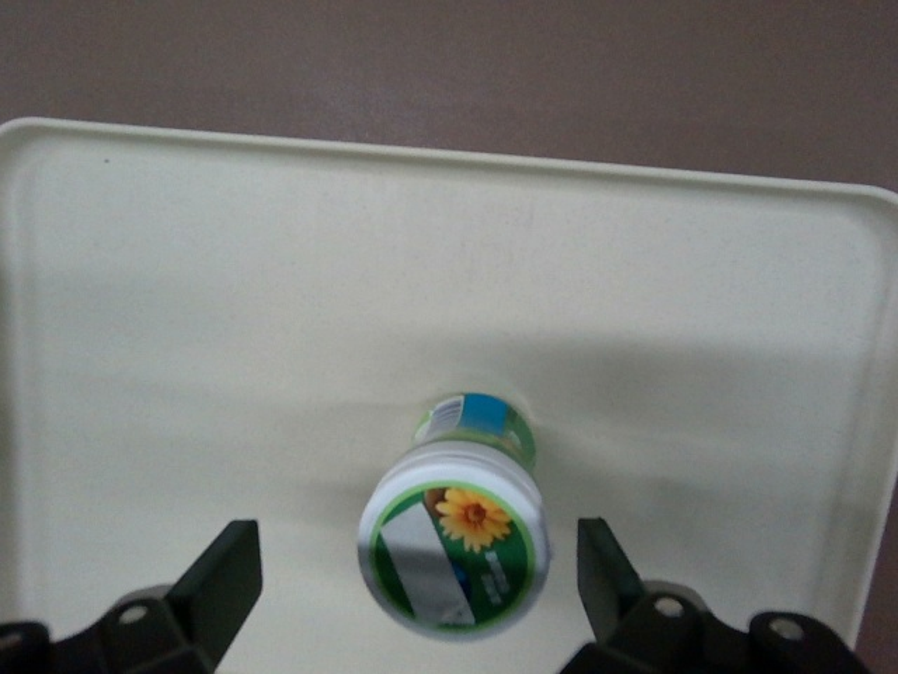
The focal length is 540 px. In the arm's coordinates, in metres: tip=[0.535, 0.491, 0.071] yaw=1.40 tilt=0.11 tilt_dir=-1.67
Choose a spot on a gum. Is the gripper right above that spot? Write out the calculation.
Gum: pixel (455, 542)
Going straight down, the gripper lands at: (421, 523)
Offset right in the image ≈ 0.011 m
Offset up in the image ≈ 0.001 m
Image right, in the arm's axes = (cos(yaw), sin(yaw)) = (cos(1.40), sin(1.40)) = (0.170, 0.985)
Image up, in the arm's axes = (-sin(yaw), cos(yaw)) = (-0.985, 0.170)
Move = offset right × image right + offset up × image up = 0.011 × (0.170, 0.985) + 0.001 × (-0.985, 0.170) = (0.001, 0.011) m
Target = tip + move = (0.535, 0.491) + (0.001, 0.011) = (0.536, 0.502) m
Distance to move = √(0.001² + 0.011²) = 0.011 m
Lined up (within 0.02 m)? 0.011 < 0.02, so yes
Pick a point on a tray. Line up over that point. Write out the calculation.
Tray: pixel (169, 323)
Going straight down, the gripper lands at: (421, 523)
Offset right in the image ≈ -0.124 m
Offset up in the image ≈ 0.051 m
Image right, in the arm's axes = (cos(yaw), sin(yaw)) = (cos(1.40), sin(1.40)) = (0.170, 0.985)
Image up, in the arm's axes = (-sin(yaw), cos(yaw)) = (-0.985, 0.170)
Move = offset right × image right + offset up × image up = -0.124 × (0.170, 0.985) + 0.051 × (-0.985, 0.170) = (-0.071, -0.113) m
Target = tip + move = (0.535, 0.491) + (-0.071, -0.113) = (0.464, 0.378) m
Distance to move = √((-0.071)² + (-0.113)²) = 0.133 m
Lined up before moving (within 0.02 m)? 0.133 ≥ 0.02, so no
